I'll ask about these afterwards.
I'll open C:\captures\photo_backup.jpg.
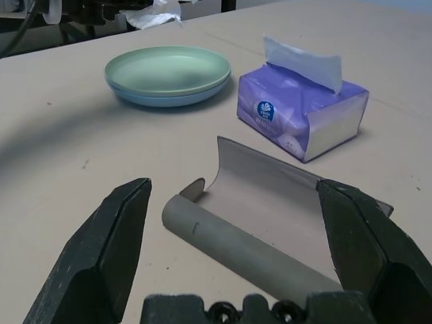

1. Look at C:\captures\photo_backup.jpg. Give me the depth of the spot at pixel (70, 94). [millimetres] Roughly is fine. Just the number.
448
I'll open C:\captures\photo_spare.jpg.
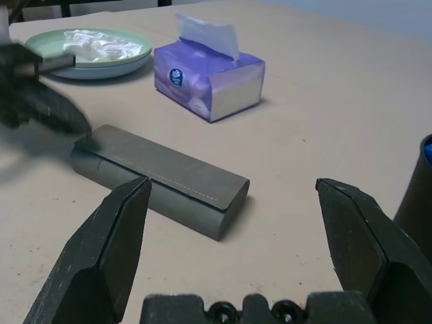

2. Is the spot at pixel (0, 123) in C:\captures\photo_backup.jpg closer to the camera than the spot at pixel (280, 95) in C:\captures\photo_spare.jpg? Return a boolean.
true
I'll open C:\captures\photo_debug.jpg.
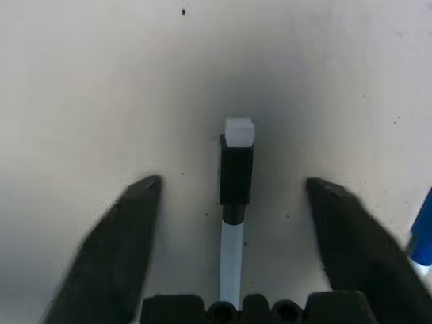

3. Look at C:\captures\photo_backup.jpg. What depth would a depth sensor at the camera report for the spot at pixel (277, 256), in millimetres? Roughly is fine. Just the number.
216
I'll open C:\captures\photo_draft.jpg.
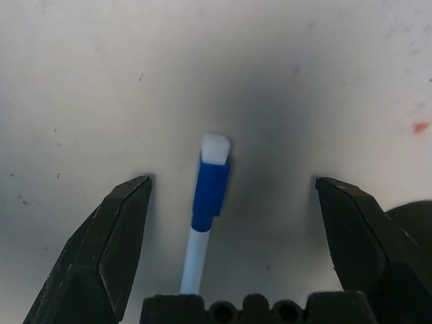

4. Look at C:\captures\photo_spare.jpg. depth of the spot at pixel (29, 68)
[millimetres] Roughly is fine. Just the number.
256
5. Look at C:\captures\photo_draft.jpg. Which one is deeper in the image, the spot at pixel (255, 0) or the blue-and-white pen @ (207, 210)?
blue-and-white pen @ (207, 210)
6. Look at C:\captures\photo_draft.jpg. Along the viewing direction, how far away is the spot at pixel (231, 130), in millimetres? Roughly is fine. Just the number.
117
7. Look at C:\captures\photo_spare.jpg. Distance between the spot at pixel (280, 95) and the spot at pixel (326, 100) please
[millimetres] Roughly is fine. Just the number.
71
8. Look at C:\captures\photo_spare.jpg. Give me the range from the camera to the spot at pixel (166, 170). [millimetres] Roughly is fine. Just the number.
255
